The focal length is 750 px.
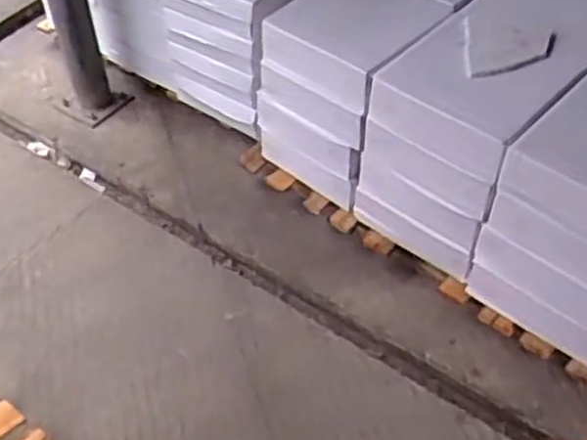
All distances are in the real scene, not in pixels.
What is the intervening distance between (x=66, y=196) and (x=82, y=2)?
1.977 ft

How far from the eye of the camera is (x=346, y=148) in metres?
1.825

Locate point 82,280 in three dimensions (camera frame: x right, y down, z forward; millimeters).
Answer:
(-529, 150, 1839)

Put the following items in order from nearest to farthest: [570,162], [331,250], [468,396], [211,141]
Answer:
[570,162], [468,396], [331,250], [211,141]

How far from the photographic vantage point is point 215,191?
2057 millimetres

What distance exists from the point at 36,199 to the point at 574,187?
147.3 cm

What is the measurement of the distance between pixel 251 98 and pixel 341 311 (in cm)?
65.7

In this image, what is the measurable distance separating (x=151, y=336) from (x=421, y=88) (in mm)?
843

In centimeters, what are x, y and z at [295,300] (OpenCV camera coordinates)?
(0.2, 20.0, 190.1)

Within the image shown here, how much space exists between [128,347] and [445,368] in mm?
738

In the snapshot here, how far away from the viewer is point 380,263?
6.233ft

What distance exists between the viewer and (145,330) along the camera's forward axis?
1781 millimetres

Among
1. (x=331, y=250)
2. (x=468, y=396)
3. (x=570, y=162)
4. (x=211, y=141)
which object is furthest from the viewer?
(x=211, y=141)

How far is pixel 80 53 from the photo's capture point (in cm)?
233.7

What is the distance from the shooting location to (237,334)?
5.829 feet

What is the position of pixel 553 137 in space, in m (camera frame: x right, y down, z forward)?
(0.488, -0.160, 1.465)

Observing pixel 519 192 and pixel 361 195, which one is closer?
pixel 519 192

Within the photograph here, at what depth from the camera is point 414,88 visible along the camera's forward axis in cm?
158.9

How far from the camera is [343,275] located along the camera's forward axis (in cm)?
190.2

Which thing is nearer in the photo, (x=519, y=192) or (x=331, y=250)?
(x=519, y=192)

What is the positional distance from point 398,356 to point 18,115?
59.35 inches

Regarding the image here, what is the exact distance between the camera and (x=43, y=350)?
1.737 meters
